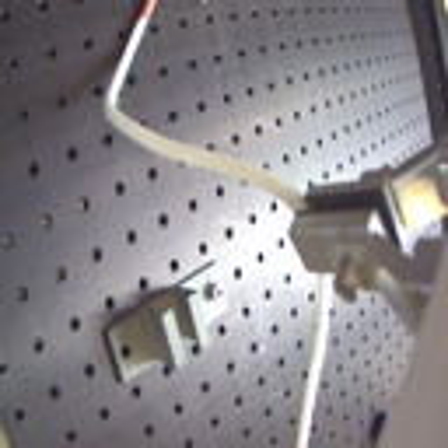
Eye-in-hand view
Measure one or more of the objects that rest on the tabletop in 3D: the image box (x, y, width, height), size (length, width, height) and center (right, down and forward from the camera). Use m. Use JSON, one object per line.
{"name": "gray metal bracket", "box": [105, 262, 123, 120], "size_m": [0.087, 0.033, 0.030], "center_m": [-0.030, 0.050, 0.235]}

